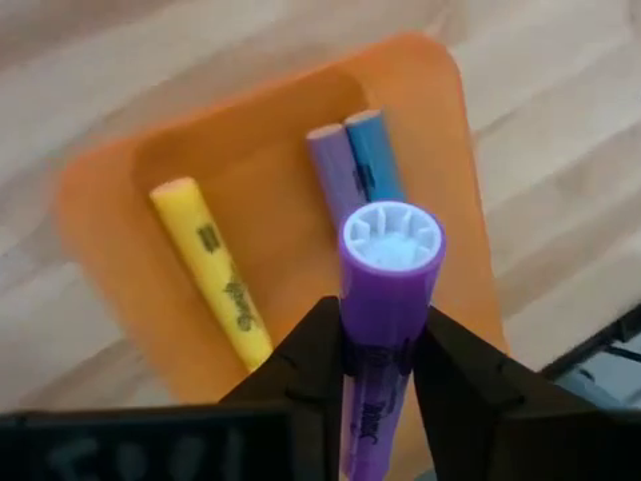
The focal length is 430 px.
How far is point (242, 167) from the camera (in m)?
0.19
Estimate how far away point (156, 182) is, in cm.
18.0
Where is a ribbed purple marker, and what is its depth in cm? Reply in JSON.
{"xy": [331, 154], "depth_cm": 18.0}
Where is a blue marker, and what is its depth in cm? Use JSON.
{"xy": [363, 124], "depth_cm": 17.8}
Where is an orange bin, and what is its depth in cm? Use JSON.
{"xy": [237, 146], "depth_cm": 18.5}
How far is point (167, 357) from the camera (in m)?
0.21
